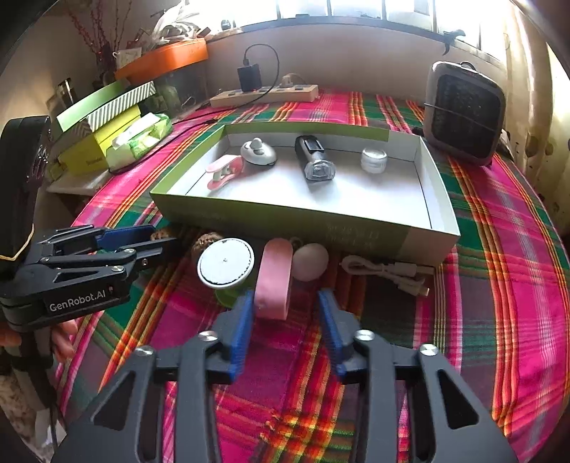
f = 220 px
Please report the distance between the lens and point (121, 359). Approx. 111 millimeters.
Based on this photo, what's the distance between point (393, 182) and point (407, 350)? Approx. 170 millimeters.
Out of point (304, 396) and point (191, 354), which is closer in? Point (191, 354).
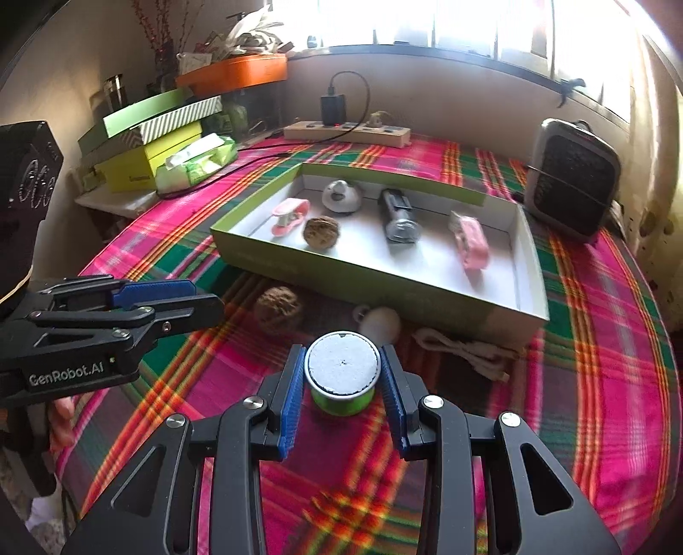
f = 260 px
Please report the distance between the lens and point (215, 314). Approx. 134 millimeters.
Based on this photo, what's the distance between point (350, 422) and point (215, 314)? Approx. 94 millimeters.
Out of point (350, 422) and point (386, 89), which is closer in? Point (350, 422).
